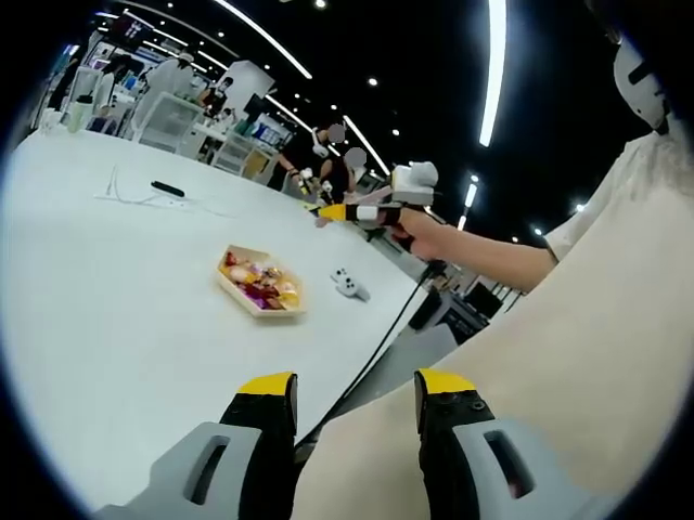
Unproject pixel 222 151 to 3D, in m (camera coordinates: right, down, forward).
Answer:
(-1.646, -1.451, 2.317)

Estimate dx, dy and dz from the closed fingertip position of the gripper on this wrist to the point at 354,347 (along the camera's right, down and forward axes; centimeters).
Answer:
(0.6, 13.0, 36.2)

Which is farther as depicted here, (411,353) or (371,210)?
(411,353)

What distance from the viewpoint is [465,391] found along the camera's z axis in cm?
7.6

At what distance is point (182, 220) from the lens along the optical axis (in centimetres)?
43.3

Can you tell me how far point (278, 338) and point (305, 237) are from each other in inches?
25.15

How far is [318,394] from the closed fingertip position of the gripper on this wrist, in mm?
239

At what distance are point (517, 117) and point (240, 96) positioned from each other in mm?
5207

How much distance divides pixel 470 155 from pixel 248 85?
4.857 meters

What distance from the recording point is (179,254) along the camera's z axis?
13.56 inches

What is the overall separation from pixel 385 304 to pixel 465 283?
4326 mm

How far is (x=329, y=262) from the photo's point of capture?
0.878m

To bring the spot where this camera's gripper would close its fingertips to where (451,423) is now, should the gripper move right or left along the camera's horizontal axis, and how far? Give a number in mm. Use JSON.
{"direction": "right", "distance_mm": 36}

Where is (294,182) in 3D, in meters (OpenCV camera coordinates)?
(-0.423, -0.603, 1.562)

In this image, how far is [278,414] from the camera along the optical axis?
0.068 m

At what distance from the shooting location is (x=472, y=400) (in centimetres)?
6.9

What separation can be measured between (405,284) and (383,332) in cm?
87.1

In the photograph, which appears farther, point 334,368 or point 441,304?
point 441,304

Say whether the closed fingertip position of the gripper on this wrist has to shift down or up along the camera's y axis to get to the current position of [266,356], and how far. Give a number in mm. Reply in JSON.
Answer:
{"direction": "down", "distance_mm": 87}

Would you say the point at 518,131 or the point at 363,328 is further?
the point at 518,131

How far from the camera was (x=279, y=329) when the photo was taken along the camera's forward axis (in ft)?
1.256

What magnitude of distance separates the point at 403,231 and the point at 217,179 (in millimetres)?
900

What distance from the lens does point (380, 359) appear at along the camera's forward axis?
51.8 centimetres

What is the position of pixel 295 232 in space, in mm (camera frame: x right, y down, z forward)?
(-238, -138, 934)

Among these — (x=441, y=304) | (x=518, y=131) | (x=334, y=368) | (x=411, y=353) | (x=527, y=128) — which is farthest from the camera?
(x=441, y=304)

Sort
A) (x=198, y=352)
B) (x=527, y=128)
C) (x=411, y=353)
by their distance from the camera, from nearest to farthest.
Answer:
(x=198, y=352), (x=411, y=353), (x=527, y=128)

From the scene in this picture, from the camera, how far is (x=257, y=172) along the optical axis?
3.815 meters
